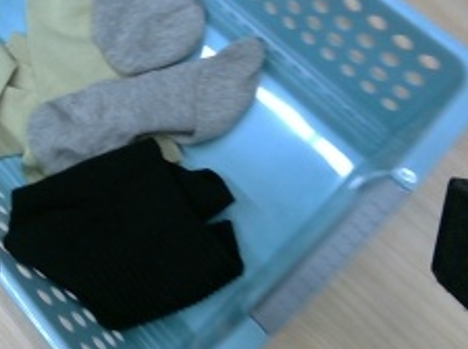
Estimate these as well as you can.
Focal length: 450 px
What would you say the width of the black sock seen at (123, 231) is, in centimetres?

10.6 cm.

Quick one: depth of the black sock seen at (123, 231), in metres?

0.225 m.

